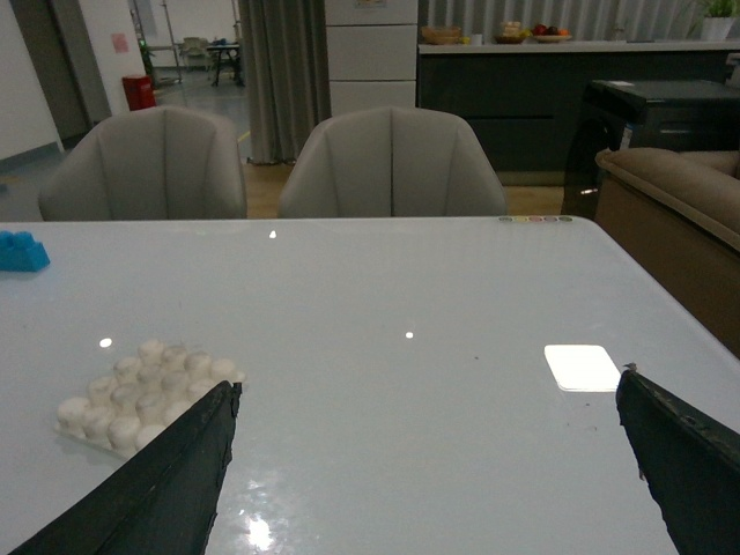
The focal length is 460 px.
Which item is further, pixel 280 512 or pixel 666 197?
pixel 666 197

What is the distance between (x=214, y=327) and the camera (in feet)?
1.901

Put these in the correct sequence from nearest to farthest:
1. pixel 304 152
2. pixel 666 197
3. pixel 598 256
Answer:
pixel 598 256 → pixel 304 152 → pixel 666 197

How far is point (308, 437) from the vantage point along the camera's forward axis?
16.72 inches

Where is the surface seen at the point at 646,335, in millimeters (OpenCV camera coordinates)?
(339, 65, 561)

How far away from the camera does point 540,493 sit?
373 mm

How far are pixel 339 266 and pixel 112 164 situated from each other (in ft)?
2.039

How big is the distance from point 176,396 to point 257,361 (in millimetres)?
108

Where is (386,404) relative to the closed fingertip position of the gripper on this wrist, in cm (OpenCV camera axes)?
(0.8, 9.9, 36.2)

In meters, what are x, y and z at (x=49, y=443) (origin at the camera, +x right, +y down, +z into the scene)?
(-0.293, 0.146, 0.416)

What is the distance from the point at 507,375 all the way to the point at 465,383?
49mm

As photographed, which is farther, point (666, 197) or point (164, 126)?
point (666, 197)

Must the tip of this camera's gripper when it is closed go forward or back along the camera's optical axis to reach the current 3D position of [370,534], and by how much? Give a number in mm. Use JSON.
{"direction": "forward", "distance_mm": 243}

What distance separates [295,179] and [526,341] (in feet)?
1.943

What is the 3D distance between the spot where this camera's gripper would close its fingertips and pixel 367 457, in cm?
33.2

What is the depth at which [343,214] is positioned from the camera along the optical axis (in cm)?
100.4

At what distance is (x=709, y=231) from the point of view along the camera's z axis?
1.205 m

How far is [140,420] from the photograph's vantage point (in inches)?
15.97

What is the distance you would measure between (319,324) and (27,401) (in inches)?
12.51

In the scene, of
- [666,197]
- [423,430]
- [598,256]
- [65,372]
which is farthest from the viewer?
[666,197]

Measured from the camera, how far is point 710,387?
47.9cm

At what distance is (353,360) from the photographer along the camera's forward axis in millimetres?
524

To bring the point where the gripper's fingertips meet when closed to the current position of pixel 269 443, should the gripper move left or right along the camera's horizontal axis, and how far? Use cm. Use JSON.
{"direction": "left", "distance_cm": 9.9}

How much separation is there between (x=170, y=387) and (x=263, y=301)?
218mm

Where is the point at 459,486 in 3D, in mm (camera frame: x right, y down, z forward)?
(74, 168, 380)

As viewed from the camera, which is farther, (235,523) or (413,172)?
(413,172)

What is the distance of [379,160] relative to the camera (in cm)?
98.8
